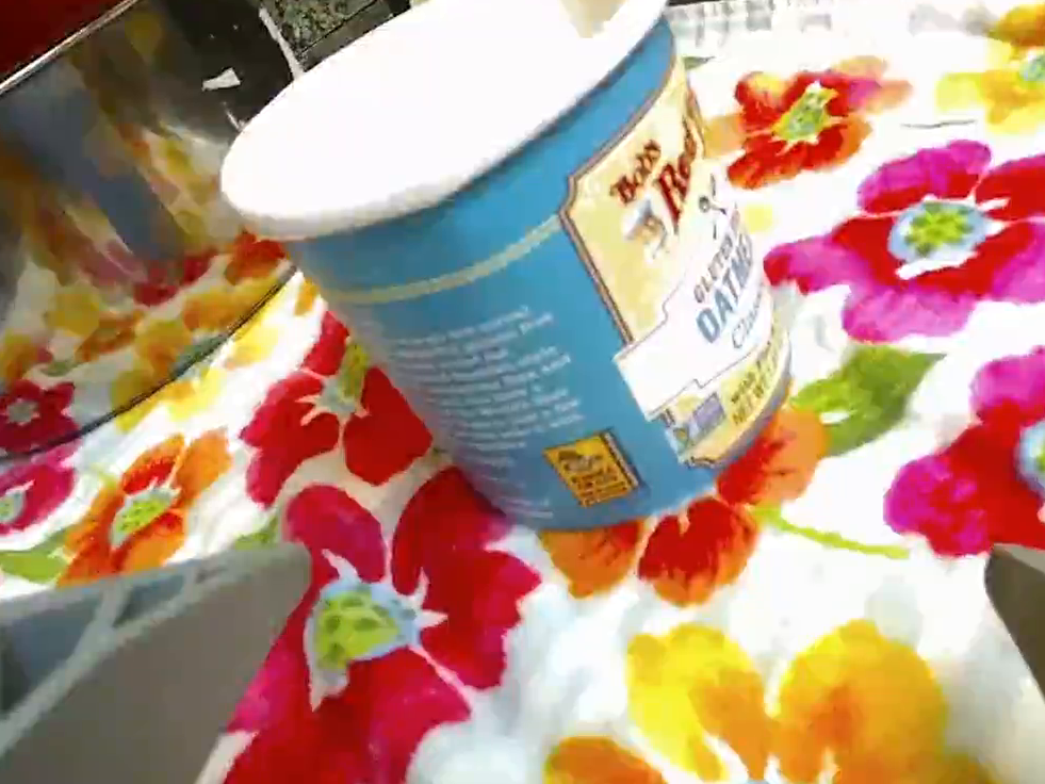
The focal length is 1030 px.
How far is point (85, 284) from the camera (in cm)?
29.1
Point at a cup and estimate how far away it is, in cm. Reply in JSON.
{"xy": [488, 178], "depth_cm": 14.4}
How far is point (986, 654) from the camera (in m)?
0.138
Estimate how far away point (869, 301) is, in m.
0.210
